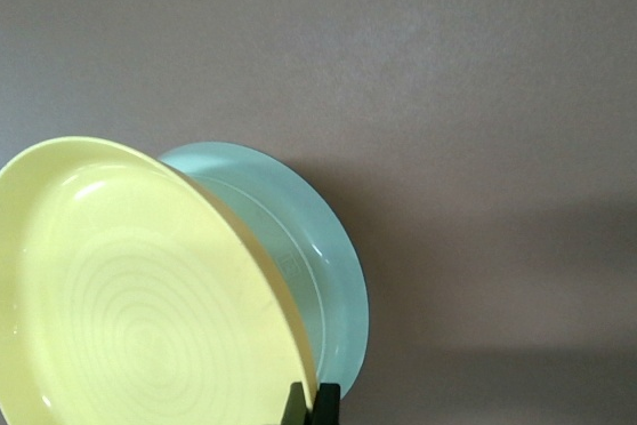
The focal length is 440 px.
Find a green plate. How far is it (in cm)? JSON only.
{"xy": [311, 273], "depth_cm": 21.8}
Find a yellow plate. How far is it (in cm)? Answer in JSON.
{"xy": [128, 317], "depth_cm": 19.6}
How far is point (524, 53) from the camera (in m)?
0.180
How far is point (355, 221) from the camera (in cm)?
22.5
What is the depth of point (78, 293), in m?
0.204
